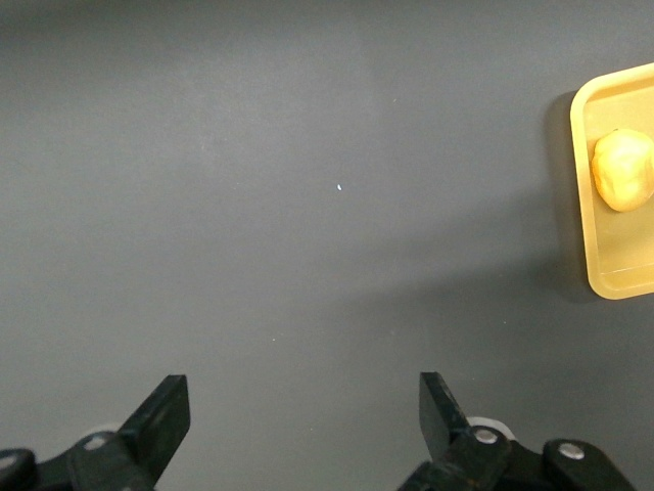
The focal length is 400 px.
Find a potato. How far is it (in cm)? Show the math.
Location: (621, 169)
Opposite edges: (622, 129), (622, 211)
Size in pixels = 211 - 129 = 82 px
Real size ≈ 9.1 cm
Depth = focal length · real size / size in pixels = 400 · 9.1 / 82 = 44.4 cm
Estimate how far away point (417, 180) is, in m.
0.485
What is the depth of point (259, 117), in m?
0.475
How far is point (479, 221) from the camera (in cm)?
49.4
